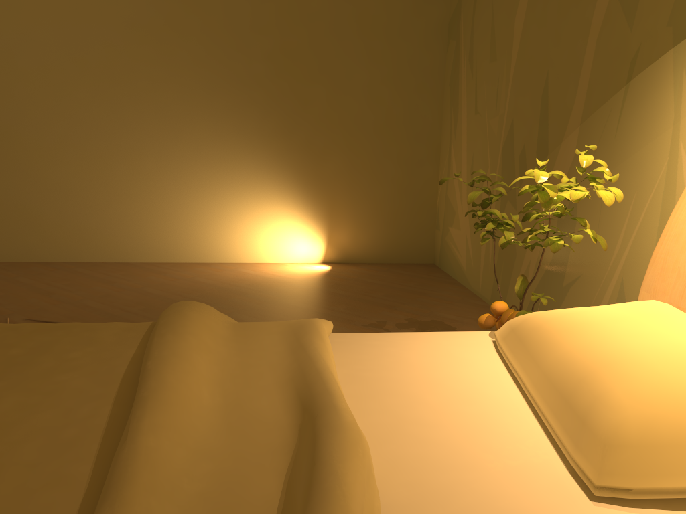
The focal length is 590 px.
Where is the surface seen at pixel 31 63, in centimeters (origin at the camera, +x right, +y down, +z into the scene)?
(-211, -131, 403)

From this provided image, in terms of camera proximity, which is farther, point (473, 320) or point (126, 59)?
point (126, 59)

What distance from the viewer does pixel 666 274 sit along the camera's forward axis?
5.65 ft

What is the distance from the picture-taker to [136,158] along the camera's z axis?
424cm

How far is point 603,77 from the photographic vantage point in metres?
2.36

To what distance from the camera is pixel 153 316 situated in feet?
10.2

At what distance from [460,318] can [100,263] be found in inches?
104

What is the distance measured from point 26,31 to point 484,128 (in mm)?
3098

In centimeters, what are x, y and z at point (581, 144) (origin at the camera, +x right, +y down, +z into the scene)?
(101, -48, 252)

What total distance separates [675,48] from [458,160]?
2.18m

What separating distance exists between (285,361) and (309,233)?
125 inches

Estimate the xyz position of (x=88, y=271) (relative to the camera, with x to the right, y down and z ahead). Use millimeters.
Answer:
(-1738, 98, 4061)

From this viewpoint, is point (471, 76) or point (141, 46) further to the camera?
point (141, 46)

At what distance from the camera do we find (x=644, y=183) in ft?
6.92

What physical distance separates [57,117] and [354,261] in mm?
2350

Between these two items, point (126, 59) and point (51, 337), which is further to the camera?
point (126, 59)

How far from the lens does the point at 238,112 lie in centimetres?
427

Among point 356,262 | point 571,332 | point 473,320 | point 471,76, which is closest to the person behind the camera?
point 571,332

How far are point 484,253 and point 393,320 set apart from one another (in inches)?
33.0

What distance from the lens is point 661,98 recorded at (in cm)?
202

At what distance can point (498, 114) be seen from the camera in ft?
11.2

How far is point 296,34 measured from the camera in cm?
422

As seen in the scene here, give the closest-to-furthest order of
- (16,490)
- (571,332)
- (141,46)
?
(16,490), (571,332), (141,46)
